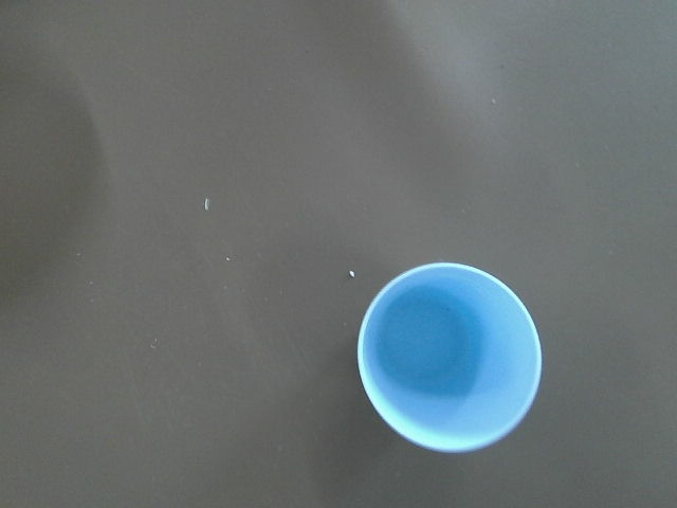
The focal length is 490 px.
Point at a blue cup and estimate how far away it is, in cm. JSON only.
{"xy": [450, 346], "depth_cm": 29.0}
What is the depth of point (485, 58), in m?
0.313
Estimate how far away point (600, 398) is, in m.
0.284
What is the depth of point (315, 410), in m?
0.289
